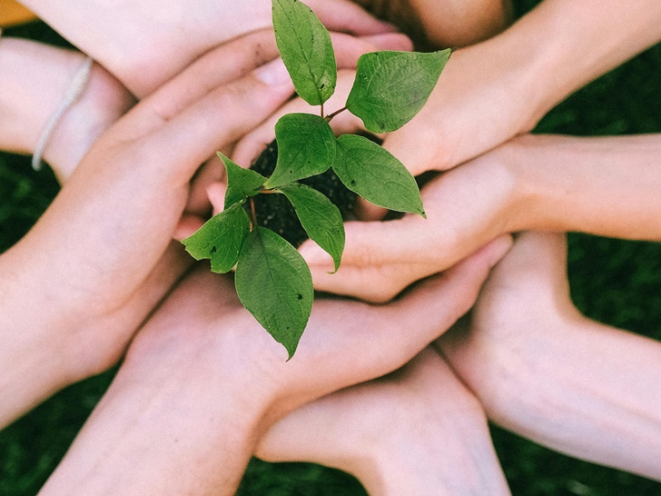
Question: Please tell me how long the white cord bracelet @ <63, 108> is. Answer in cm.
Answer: 7.2

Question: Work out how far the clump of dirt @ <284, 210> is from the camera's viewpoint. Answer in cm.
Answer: 40.4

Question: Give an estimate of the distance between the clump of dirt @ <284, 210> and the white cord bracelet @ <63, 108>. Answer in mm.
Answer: 176

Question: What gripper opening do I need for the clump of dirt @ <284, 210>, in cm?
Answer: 5.0

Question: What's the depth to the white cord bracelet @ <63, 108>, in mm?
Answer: 500

